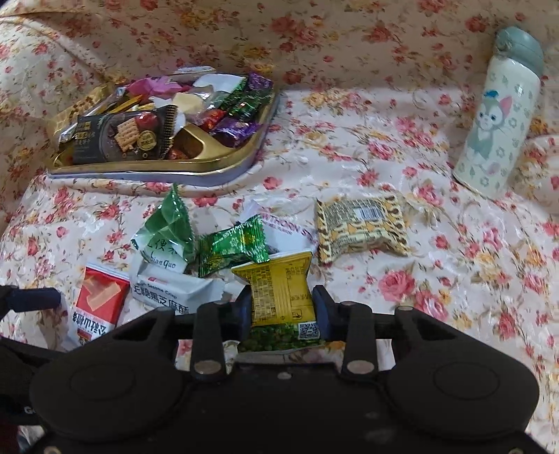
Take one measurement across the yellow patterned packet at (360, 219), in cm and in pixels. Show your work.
Physical size ≈ 4.1 cm
Edges: (358, 198), (364, 251)
Apparent size = √((364 - 358)² + (251 - 198)²) = 53 px
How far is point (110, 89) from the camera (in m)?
0.308
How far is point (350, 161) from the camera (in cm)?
23.2
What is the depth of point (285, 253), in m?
0.151
